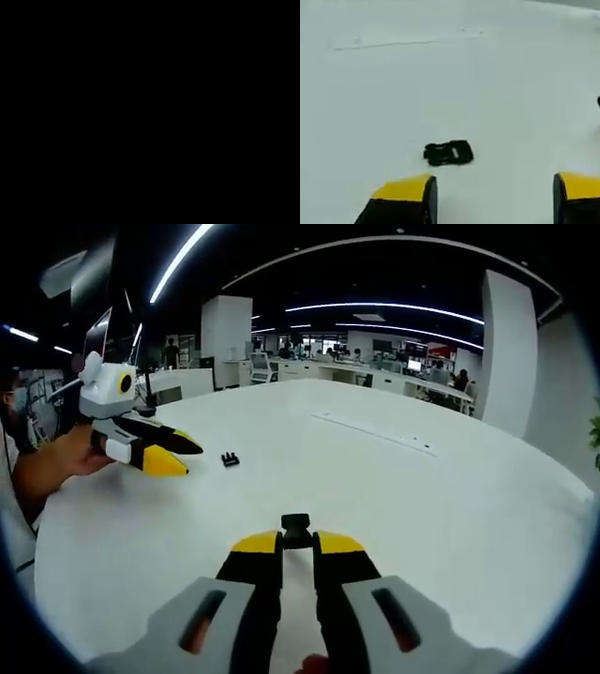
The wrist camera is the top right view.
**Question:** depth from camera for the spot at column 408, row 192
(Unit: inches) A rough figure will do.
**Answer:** Close to 4 in.

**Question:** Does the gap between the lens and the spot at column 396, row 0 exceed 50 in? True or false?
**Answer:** false

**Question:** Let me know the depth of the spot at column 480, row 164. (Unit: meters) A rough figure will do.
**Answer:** 0.17 m.

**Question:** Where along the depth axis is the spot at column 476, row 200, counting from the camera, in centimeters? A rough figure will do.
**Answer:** It's about 14 cm away.

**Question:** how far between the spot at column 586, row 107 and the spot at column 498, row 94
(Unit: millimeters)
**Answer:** About 99 mm, straight-line.

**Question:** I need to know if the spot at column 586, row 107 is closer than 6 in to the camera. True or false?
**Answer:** false

